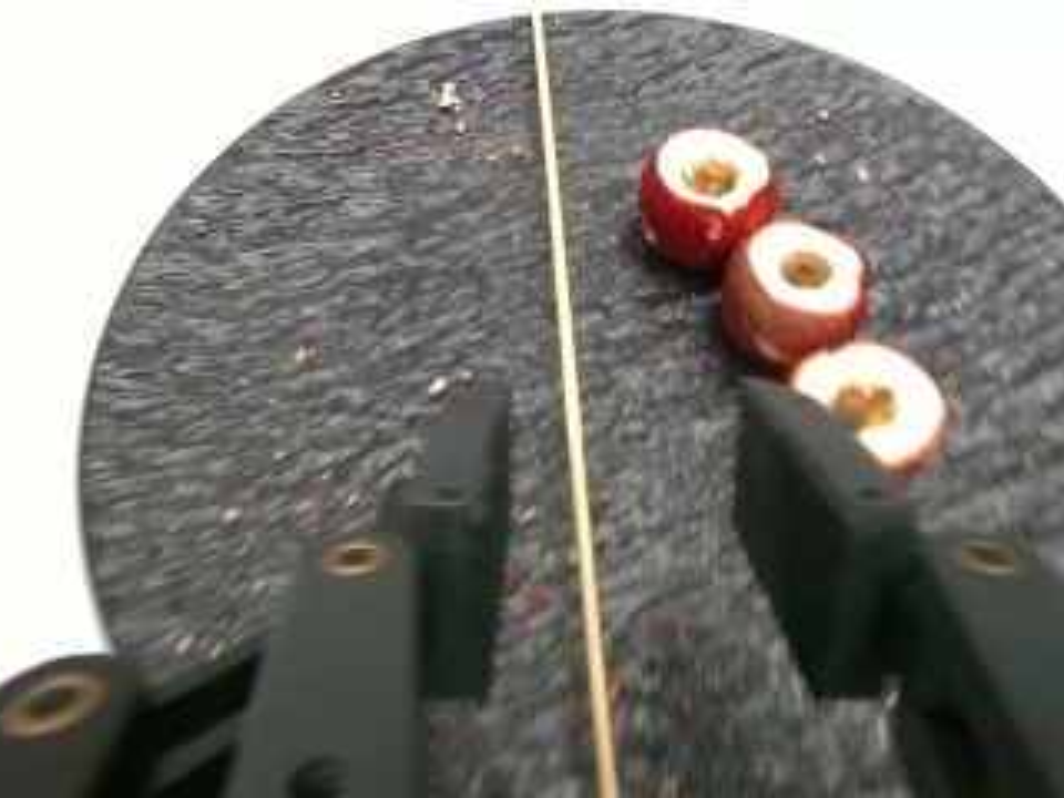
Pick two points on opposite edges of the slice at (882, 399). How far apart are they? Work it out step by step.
True span ≈ 2.7 cm
Edges: (824, 349), (940, 448)
Span in the image = √((940 − 824)² + (448 − 349)²) = 153 px
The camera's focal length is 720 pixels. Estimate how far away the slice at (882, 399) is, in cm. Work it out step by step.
Distance from the camera = focal length × true span / span in the image = 720 × 2.7 / 153 = 12.7 cm
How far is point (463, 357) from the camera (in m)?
0.153
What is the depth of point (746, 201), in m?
0.154
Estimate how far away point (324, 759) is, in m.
0.048
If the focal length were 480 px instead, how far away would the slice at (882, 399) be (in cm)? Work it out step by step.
Distance from the camera = focal length × true span / span in the image = 480 × 2.7 / 153 = 8.5 cm
